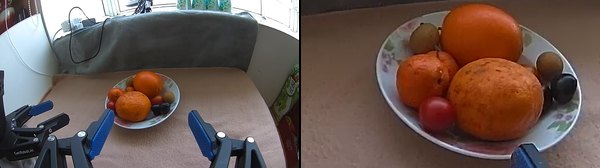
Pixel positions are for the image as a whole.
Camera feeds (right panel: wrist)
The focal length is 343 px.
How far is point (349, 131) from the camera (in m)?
0.263
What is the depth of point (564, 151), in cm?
25.4
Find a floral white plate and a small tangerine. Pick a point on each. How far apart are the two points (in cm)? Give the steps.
Floral white plate: at (563, 126), depth ≈ 24.0 cm
Small tangerine: at (423, 76), depth ≈ 24.1 cm
Difference in the image plane ≈ 11.7 cm
Depth difference = 24.1 - 24.0 = 0.1 cm
Distance = √(difference in the image plane² + depth difference²) = √(11.7² + 0.1²) = 11.7 cm
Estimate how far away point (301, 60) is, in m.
0.319
